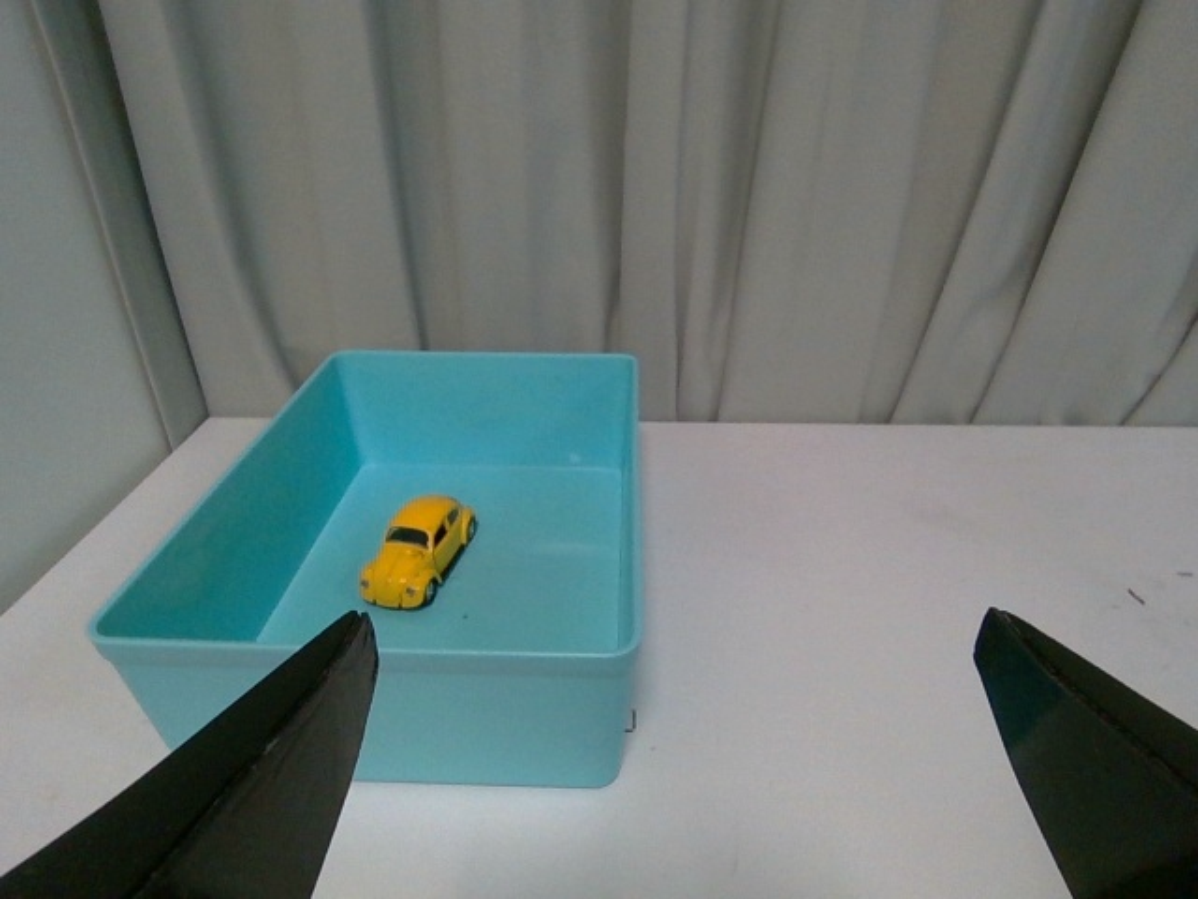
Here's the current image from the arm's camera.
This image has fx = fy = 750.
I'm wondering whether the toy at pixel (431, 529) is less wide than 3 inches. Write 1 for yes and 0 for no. 1
